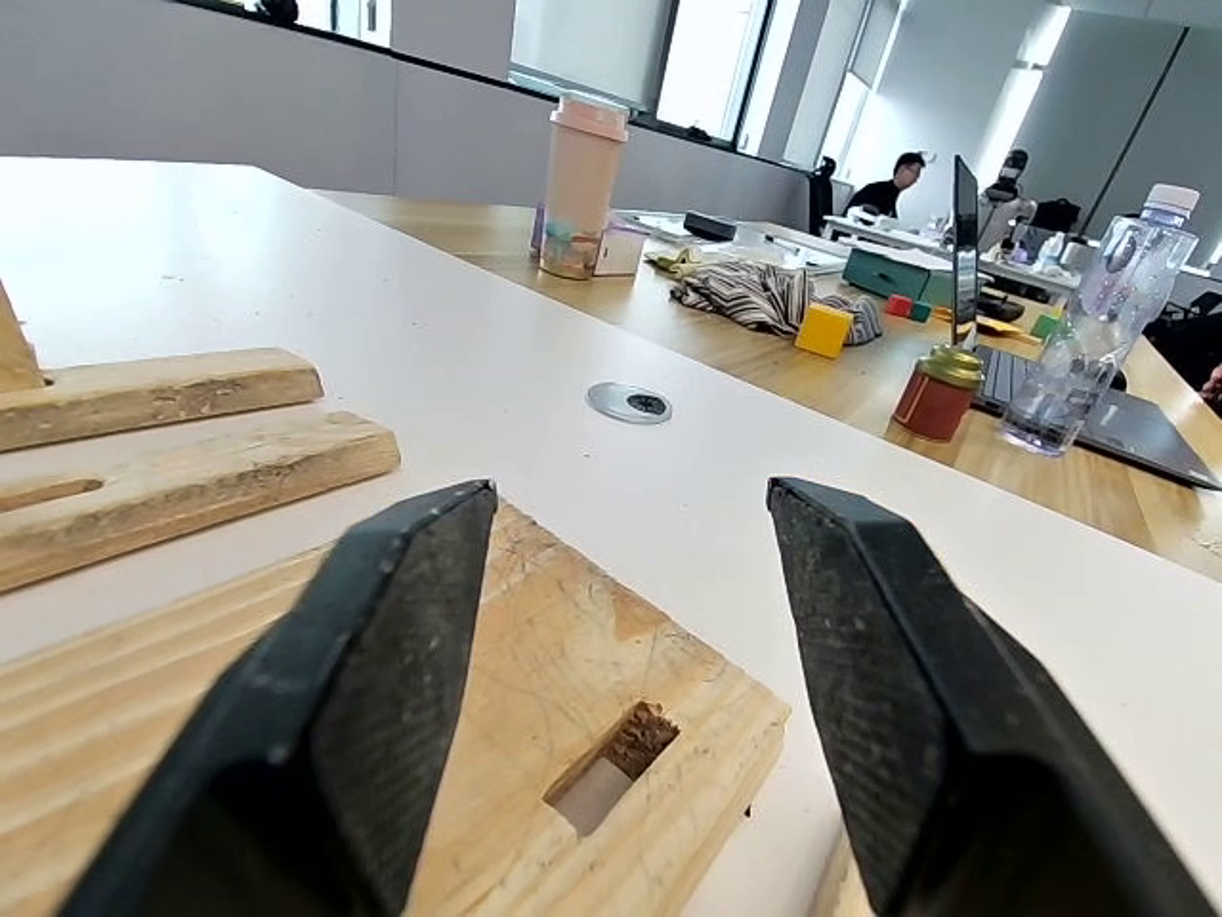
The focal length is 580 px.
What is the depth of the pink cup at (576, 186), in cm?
66.3
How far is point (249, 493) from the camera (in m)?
0.22
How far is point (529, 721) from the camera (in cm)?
13.8
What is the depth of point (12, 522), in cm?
17.1
